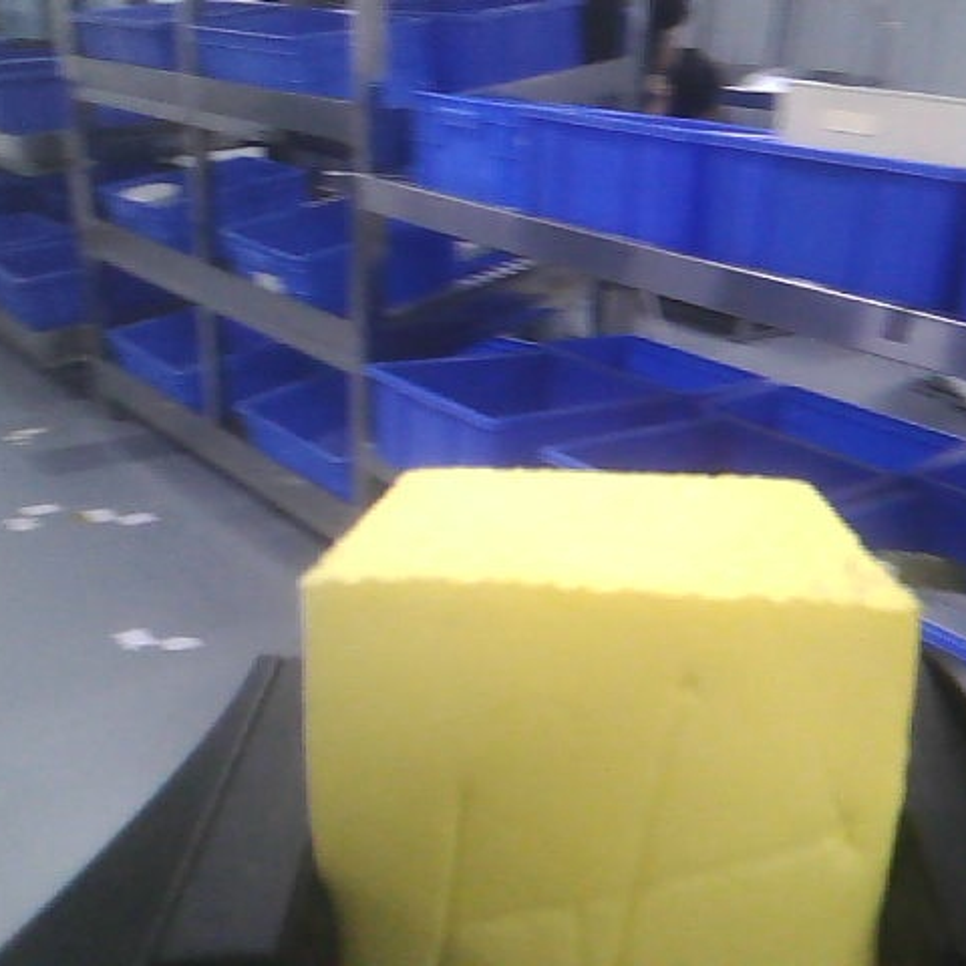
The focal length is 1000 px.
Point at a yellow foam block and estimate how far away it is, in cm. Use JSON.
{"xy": [610, 725], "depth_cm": 8.1}
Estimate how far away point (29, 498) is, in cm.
256.1
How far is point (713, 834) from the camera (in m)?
0.084
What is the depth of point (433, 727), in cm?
8.2
